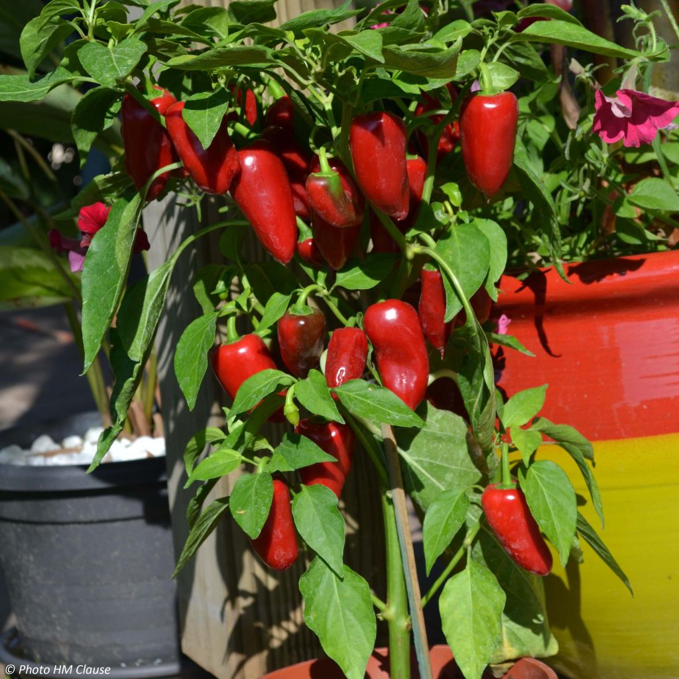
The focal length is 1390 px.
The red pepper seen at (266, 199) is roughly 28 mm across.
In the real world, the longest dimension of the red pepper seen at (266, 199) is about 63 mm.
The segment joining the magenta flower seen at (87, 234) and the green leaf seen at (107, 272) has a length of 121 mm.
